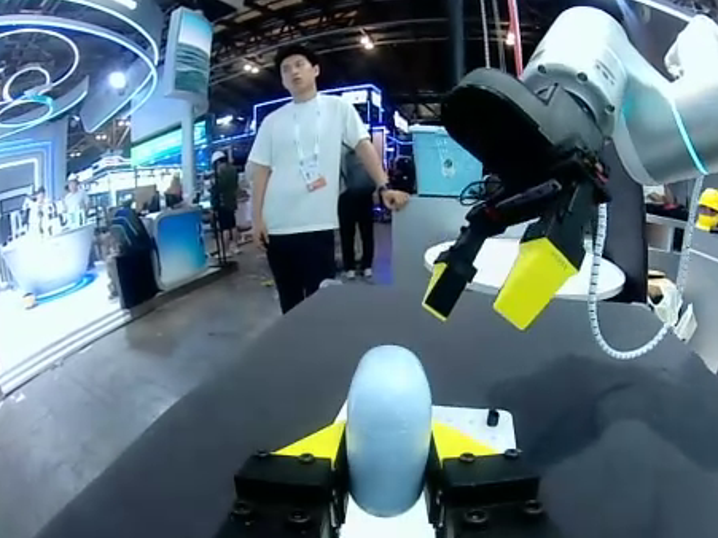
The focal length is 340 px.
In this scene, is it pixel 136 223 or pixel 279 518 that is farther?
pixel 136 223

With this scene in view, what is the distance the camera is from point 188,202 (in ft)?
9.775

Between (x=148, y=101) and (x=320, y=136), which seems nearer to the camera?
(x=320, y=136)

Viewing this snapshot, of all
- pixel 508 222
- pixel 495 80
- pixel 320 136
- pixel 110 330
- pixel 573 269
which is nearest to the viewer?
pixel 573 269

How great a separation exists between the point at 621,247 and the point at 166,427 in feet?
3.956

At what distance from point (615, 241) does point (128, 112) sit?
5.287 m

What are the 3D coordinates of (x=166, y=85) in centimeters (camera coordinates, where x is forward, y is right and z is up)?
(239.9, -181.0, 173.4)

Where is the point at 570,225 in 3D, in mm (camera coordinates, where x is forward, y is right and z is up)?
(134, 98, 23)

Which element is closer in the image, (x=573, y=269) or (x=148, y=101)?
(x=573, y=269)

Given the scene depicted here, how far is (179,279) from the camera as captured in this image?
288.5cm

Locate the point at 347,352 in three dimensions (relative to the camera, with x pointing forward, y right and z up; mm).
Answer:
(415, -15, -105)

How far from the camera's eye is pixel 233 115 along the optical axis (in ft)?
19.448

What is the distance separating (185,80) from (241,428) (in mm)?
3388

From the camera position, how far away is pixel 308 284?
143.5 centimetres

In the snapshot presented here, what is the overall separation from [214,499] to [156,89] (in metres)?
4.428

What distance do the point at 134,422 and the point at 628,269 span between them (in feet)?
6.718

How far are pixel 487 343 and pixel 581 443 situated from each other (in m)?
0.209

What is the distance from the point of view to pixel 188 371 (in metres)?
1.623

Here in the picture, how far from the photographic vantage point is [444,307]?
0.235m

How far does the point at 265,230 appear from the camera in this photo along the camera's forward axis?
141.8cm

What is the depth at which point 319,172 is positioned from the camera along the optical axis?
132.7 cm

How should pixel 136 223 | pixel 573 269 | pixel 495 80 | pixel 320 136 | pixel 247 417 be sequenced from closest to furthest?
1. pixel 573 269
2. pixel 495 80
3. pixel 247 417
4. pixel 320 136
5. pixel 136 223

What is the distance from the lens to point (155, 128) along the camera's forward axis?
3.372 meters
